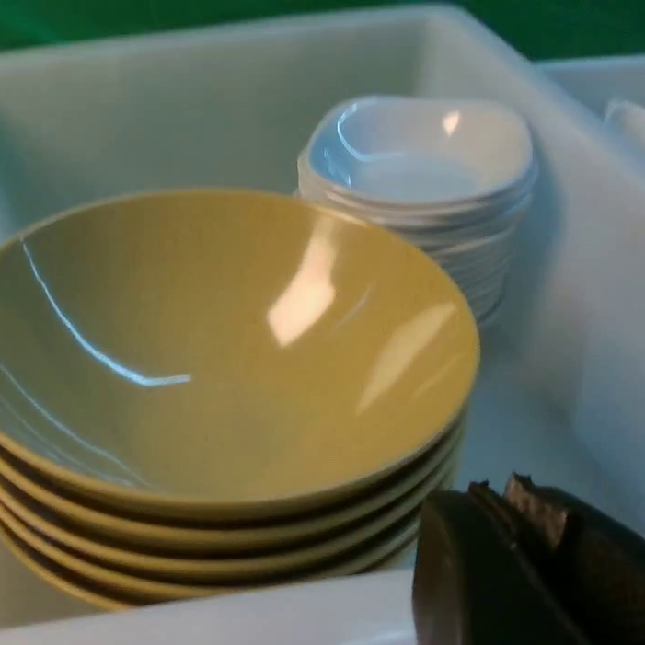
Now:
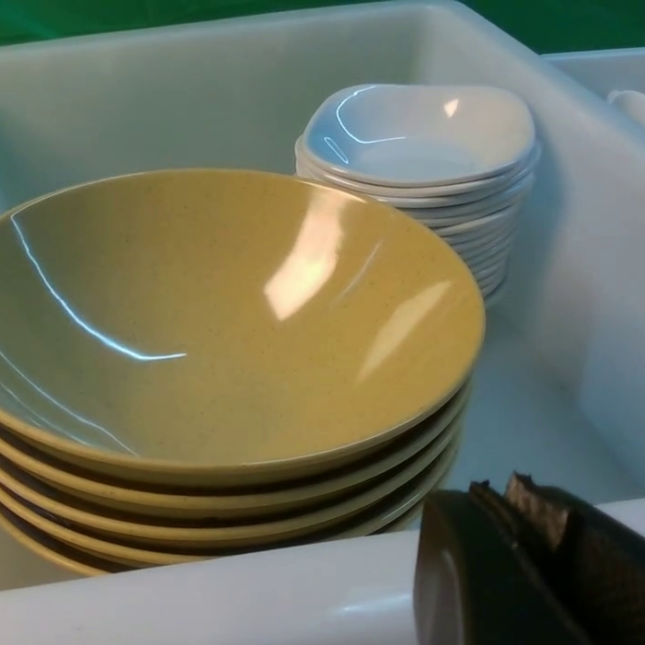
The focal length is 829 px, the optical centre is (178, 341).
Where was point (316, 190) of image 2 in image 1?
[318, 213]
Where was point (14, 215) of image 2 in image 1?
[24, 238]
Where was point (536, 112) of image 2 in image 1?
[535, 129]
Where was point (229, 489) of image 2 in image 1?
[233, 522]
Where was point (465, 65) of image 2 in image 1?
[466, 79]
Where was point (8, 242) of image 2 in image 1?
[18, 265]
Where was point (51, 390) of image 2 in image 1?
[59, 412]
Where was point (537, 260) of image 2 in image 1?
[535, 278]
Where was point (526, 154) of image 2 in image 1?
[524, 174]
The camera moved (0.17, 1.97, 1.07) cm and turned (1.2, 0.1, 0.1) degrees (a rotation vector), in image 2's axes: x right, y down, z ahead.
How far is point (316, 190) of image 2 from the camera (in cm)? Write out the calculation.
Match in image 1: (318, 213)
Lens distortion: small
Without the rotation = (318, 213) rotated by (-1.2, -0.1, -0.1) degrees = (316, 231)
Parallax in y = 231 − 190 = 41 px
Pixels from centre = 231 − 341 = -110 px
Depth = (focal length × move down − pixels from centre × move ahead) / parallax = (829 × 1.97 − (-110) × 1.07) / 41 = (1633.13 − (-117.7)) / 41 = 1750.83 / 41 = 42.7 cm
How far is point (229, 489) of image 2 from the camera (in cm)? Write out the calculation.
Match in image 1: (233, 522)
Lens distortion: small
Without the rotation = (233, 522) rotated by (-1.2, -0.1, -0.1) degrees = (232, 540)
Parallax in y = 540 − 489 = 51 px
Pixels from centre = 540 − 341 = 199 px
Depth = (focal length × move down − pixels from centre × move ahead) / parallax = (829 × 1.97 − 199 × 1.07) / 51 = (1633.13 − 212.93) / 51 = 1420.2 / 51 = 27.8 cm
